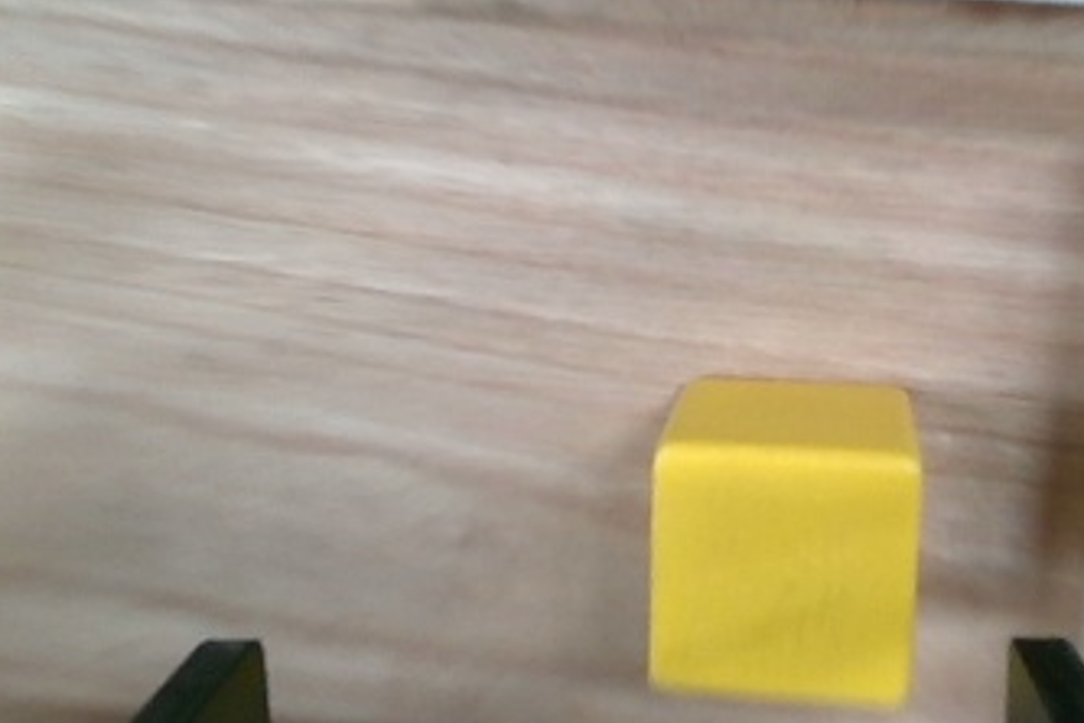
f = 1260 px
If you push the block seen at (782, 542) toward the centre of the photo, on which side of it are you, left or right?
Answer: Right.
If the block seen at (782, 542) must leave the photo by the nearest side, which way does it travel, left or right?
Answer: Right.
